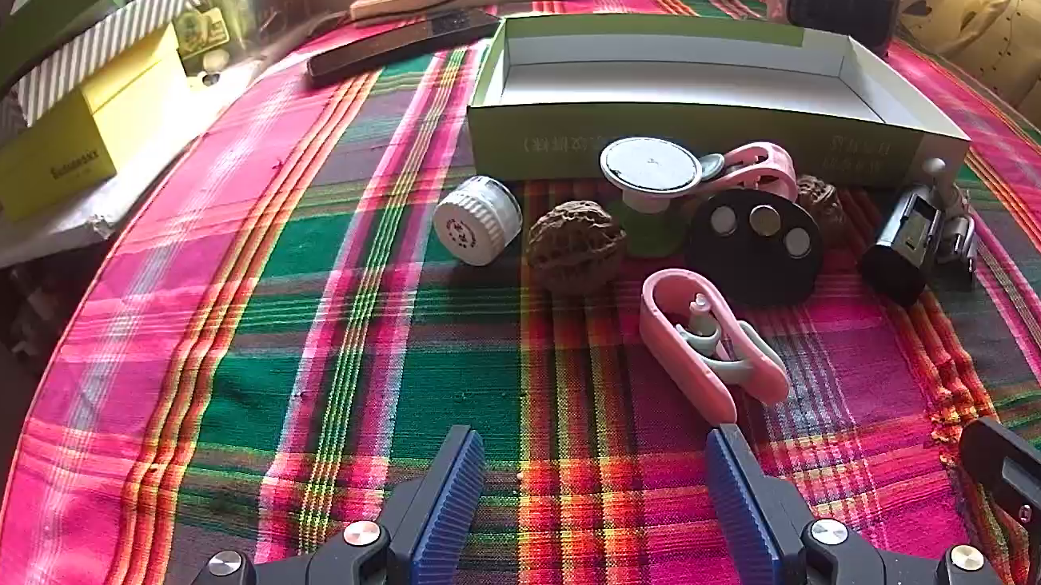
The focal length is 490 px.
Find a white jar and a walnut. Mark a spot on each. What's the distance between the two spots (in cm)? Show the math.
White jar: at (478, 220), depth ≈ 15.4 cm
Walnut: at (576, 248), depth ≈ 14.8 cm
Gap across the image ≈ 3.3 cm
Depth gap = 15.4 − 14.8 = 0.6 cm
Distance = √(gap across the image² + depth gap²) = √(3.3² + 0.6²) = 3.4 cm
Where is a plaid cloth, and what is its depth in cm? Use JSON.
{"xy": [290, 328], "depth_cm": 15.3}
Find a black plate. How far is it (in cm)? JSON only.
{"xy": [755, 248], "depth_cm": 15.6}
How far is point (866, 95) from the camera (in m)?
0.27
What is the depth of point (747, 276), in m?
0.15
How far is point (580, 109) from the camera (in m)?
0.17
